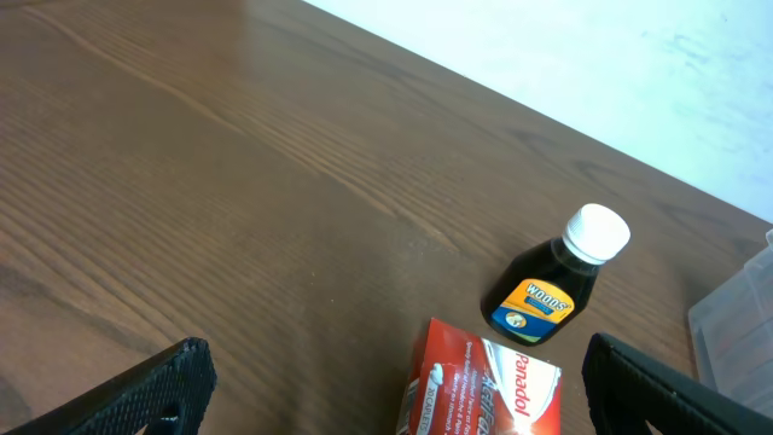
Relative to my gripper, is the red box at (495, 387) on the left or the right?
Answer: right
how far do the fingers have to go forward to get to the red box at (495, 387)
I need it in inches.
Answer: 3.3 in
